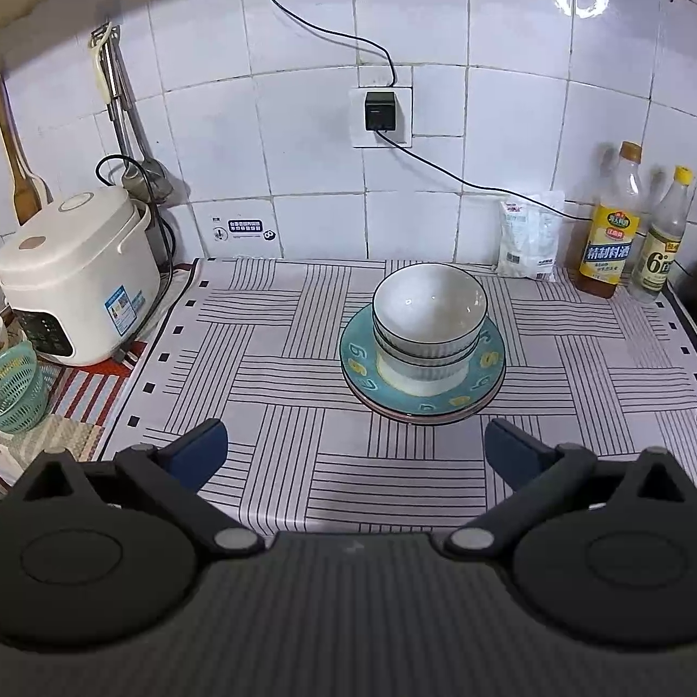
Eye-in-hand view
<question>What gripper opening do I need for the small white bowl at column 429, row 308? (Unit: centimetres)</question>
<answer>11.8 centimetres</answer>
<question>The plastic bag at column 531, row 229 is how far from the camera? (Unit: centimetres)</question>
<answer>57.0 centimetres</answer>
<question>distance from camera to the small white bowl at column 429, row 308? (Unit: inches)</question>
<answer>17.2 inches</answer>
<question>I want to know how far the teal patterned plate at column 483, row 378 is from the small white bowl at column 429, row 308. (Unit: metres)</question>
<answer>0.104 metres</answer>
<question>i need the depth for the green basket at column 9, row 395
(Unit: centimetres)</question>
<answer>44.9 centimetres</answer>
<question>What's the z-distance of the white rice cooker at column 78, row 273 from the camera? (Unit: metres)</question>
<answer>0.449 metres</answer>
